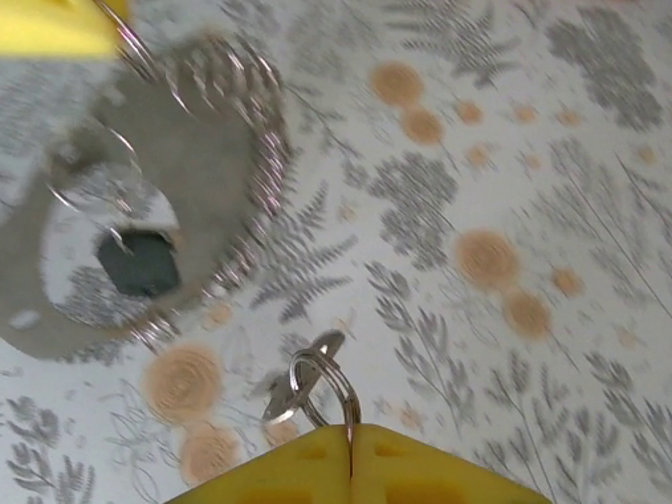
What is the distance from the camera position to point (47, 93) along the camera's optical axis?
340 millimetres

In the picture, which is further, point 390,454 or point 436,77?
point 436,77

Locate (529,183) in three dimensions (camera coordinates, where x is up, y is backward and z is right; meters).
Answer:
(0.047, -0.355, 0.134)

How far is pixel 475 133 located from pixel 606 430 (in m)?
0.210

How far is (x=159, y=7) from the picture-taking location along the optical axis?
383 mm

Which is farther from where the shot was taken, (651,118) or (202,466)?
(651,118)

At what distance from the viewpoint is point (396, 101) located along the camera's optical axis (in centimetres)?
37.2

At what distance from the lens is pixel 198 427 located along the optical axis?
0.875 ft

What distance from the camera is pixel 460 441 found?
0.279 metres

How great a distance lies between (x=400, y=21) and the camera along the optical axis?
406 millimetres

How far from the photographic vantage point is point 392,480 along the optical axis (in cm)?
7.1

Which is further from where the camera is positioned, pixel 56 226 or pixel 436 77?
pixel 436 77

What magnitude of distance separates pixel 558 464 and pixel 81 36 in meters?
0.294

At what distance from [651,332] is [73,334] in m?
0.342

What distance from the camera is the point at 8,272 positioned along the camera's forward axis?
0.289m

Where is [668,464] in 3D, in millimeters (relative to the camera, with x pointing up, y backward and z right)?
(-120, -286, 188)

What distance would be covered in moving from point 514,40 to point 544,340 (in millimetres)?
247
